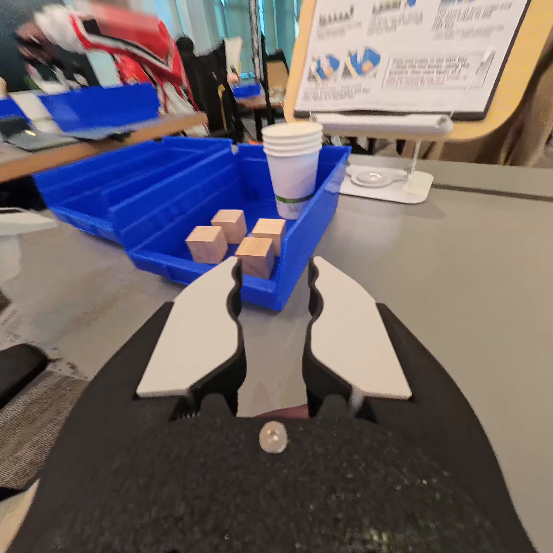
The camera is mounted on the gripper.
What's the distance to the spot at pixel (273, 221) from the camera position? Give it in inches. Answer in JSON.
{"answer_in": 13.2}
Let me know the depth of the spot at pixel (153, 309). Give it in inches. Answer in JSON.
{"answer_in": 11.1}
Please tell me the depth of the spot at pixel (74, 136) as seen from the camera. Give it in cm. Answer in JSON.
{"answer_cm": 61.1}
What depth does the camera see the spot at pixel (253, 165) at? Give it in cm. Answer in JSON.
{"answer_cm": 44.4}
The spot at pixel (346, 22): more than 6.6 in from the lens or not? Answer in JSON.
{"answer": true}
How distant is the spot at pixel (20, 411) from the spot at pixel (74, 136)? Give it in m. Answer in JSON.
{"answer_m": 1.075}
